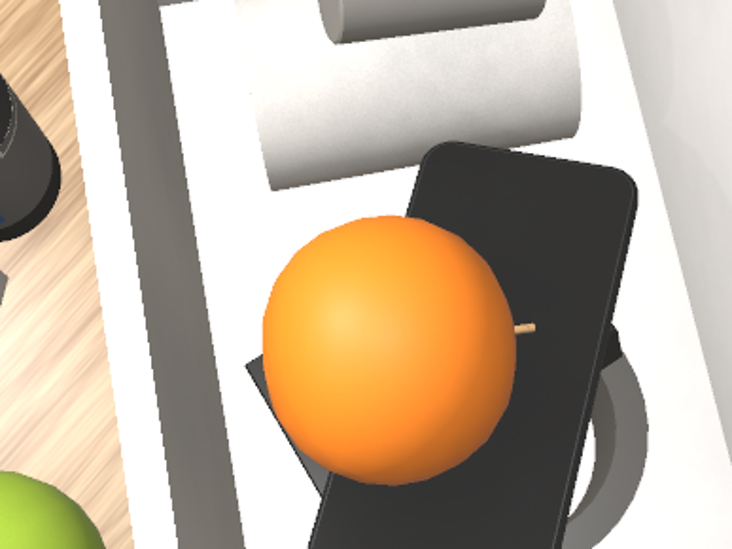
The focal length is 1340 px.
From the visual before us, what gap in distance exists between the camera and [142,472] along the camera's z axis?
32.7 centimetres

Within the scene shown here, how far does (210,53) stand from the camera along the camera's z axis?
0.534m

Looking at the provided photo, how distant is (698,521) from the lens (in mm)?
486

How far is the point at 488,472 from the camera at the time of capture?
396 mm

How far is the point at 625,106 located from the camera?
52.6 centimetres

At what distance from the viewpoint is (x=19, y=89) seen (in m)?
0.535

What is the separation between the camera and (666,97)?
0.485 meters

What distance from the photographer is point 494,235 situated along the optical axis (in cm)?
42.6
